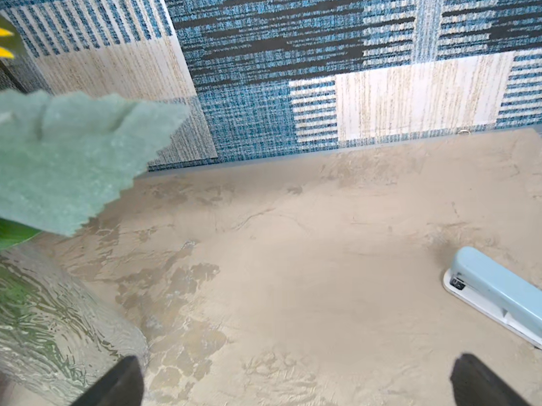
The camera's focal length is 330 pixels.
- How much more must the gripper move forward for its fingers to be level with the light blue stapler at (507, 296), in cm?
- 16.6 cm
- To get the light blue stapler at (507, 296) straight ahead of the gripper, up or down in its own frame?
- down
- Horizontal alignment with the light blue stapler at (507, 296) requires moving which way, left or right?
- right
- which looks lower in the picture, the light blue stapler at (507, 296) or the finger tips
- the finger tips
